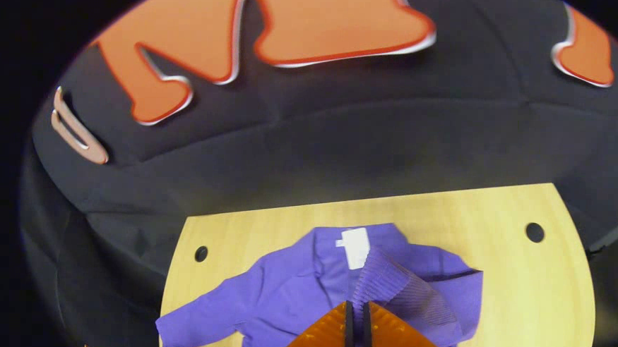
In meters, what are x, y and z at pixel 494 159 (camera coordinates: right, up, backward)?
(0.326, 0.046, -0.307)

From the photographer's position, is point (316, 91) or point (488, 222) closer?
point (316, 91)

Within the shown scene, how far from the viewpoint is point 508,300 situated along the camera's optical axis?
22.0 centimetres

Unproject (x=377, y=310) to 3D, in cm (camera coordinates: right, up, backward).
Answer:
(3.8, -9.2, -10.7)

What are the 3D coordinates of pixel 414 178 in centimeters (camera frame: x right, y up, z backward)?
(20.1, -0.7, -39.9)

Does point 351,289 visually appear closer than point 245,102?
No

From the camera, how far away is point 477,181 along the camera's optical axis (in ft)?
1.30

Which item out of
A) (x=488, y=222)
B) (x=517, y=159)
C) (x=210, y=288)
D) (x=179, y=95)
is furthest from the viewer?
(x=210, y=288)

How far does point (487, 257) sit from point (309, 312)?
0.36m

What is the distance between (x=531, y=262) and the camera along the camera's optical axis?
251 millimetres

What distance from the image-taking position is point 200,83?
207 millimetres

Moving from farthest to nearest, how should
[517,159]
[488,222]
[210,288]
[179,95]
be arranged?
[210,288]
[488,222]
[517,159]
[179,95]

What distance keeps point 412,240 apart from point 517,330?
1.013 feet

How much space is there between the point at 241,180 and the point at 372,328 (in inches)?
14.60

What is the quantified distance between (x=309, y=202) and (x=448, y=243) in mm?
322

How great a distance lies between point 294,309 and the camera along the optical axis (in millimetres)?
328

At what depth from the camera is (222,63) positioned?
0.19 m

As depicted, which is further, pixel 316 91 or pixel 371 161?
pixel 371 161

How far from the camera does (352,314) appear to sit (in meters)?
0.11

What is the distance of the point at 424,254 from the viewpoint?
1.156 feet

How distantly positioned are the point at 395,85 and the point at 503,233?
413 mm

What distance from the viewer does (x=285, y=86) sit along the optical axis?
221mm

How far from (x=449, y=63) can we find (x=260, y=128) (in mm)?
231
